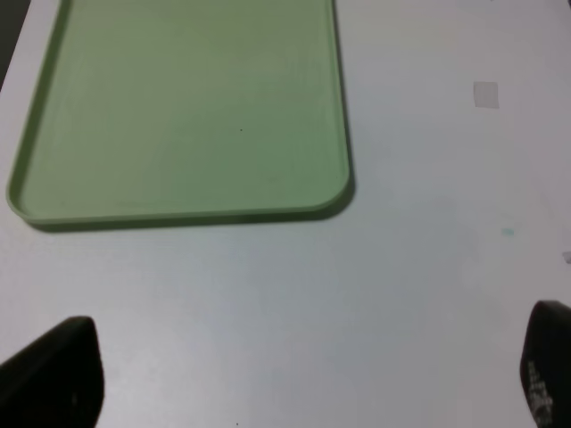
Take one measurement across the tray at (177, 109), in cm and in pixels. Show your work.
True size ≈ 27.5 cm
Opposite edges: (29, 112), (343, 112)
Apparent size = 343 − 29 = 314 px
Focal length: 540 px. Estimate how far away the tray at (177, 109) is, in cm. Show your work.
Depth = focal length × true size / apparent size = 540 × 27.5 / 314 = 47.3 cm
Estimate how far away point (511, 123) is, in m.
0.455
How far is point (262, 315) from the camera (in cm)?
37.2
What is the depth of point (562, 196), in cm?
41.3
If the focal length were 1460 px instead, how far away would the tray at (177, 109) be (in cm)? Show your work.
Depth = focal length × true size / apparent size = 1460 × 27.5 / 314 = 127.9 cm
